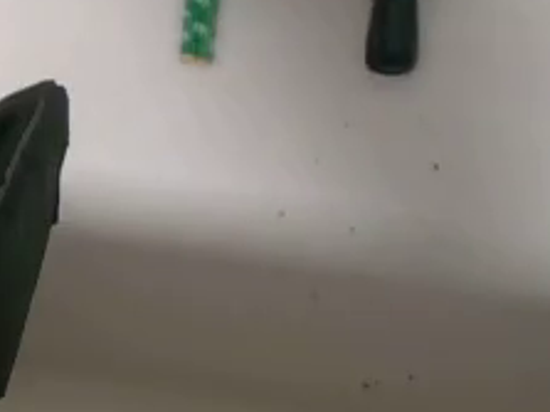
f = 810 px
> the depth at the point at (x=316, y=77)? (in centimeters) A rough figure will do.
34 cm or so.
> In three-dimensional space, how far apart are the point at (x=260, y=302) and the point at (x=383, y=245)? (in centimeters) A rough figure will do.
It comes to 6 cm.
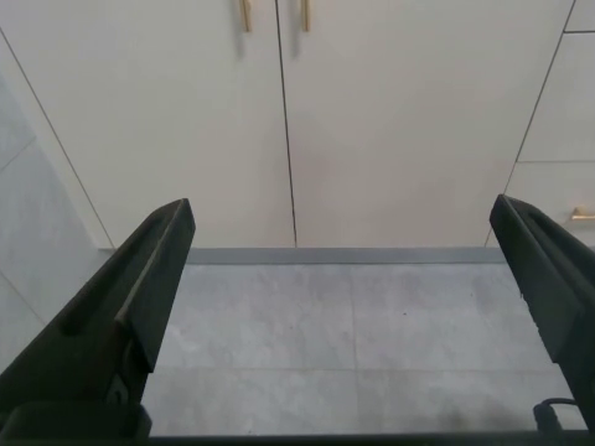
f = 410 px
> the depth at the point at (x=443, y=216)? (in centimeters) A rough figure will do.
83 cm or so.
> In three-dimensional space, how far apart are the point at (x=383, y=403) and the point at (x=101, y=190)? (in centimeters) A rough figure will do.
It comes to 70 cm.
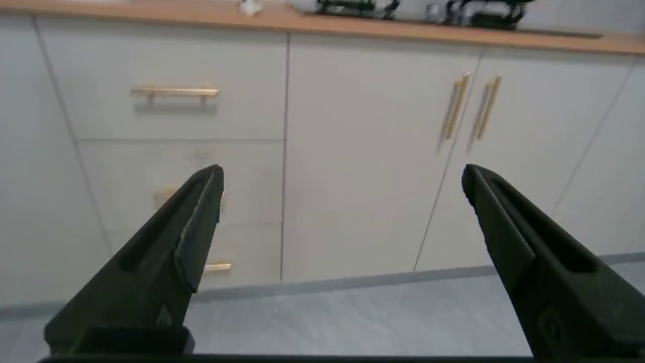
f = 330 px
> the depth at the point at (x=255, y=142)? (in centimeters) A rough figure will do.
69 cm or so.
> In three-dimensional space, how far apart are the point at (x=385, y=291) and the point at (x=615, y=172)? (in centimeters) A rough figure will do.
It comes to 80 cm.
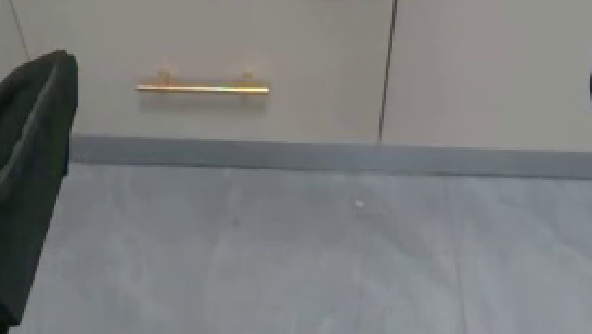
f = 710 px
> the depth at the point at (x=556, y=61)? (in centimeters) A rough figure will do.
77 cm or so.
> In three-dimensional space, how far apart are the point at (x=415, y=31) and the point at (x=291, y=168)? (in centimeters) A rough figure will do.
It comes to 31 cm.
